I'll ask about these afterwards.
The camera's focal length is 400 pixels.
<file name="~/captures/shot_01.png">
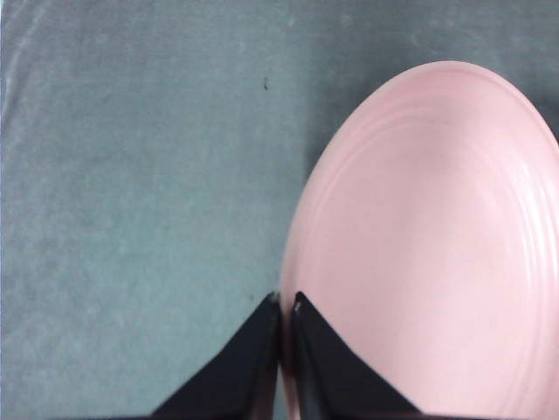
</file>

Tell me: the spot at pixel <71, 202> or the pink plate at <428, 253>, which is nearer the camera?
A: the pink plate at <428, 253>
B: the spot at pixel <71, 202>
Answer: A
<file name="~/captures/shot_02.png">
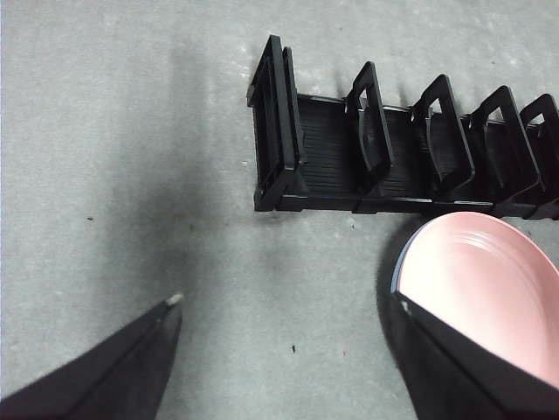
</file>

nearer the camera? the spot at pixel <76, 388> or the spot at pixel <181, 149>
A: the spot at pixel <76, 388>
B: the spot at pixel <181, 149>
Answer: A
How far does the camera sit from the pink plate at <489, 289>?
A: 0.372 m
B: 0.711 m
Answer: A
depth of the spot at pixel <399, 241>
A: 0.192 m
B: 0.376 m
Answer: B
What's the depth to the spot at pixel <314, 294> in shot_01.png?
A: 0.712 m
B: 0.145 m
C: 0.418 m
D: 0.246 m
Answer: B
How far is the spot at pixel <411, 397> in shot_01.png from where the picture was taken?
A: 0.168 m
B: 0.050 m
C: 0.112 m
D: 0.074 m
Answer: A
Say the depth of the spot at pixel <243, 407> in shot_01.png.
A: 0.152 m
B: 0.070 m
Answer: B
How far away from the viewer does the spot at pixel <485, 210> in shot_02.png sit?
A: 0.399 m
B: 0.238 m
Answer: A
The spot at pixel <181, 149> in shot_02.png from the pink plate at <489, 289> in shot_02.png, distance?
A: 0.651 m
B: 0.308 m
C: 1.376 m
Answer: B
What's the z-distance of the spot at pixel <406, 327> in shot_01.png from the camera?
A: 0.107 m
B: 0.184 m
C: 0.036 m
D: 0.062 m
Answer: B
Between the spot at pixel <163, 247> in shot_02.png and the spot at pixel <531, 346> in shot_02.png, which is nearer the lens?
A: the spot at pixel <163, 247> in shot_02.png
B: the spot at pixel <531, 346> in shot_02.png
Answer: A
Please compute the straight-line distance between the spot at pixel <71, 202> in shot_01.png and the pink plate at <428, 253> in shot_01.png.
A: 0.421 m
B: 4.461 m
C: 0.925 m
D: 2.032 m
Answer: A
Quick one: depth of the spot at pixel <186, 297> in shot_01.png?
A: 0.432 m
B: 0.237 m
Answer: A
